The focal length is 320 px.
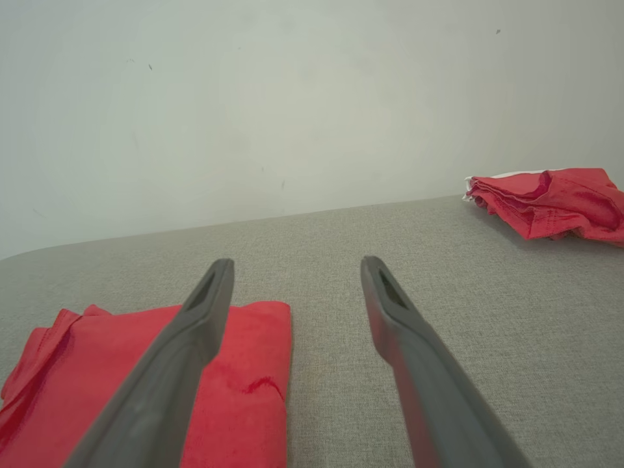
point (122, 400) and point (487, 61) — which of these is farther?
point (487, 61)

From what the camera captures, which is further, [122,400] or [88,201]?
[88,201]

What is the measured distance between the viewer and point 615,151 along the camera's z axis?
0.58 metres

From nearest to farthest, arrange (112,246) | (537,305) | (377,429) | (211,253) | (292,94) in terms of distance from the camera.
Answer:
(377,429) < (537,305) < (211,253) < (112,246) < (292,94)

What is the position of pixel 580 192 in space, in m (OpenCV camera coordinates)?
(0.244, -0.038, 0.289)

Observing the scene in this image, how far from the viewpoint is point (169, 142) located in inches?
24.92

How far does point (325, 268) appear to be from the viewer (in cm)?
33.6

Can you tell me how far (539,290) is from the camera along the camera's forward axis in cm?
26.7

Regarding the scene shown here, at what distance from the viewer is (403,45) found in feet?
1.76

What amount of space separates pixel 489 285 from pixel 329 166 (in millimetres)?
414

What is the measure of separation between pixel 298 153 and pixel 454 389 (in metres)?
0.60

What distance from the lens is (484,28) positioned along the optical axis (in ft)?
1.71

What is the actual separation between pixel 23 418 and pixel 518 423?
1.061 ft

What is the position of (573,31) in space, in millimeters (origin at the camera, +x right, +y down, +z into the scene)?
(414, -321, 510)

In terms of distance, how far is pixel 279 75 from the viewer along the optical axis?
570mm

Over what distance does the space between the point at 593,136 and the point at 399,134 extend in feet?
1.13

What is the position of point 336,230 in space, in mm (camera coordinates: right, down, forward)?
(32, -5, 419)

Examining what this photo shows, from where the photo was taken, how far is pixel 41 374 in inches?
8.65

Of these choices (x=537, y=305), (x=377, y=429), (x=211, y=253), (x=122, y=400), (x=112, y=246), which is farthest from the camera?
(x=112, y=246)

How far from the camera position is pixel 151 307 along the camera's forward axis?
1.037 feet

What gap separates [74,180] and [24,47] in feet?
0.81

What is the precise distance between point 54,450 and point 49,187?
2.293 feet

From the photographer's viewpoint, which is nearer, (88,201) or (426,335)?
(426,335)
